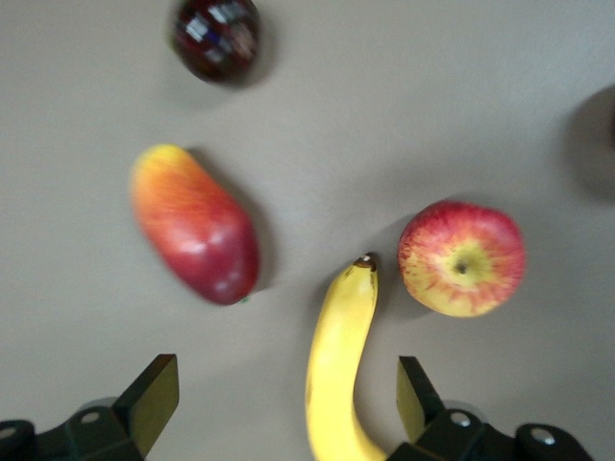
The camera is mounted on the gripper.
position of the apple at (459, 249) wrt camera, x right, y down, z forward, units centimetres?
[8.5, 0.8, 21.3]
Relative to the camera, what is the 3D location of the banana? Give three values in centimetres along the axes x right, y down, z forward.
[2.0, 14.6, 26.6]
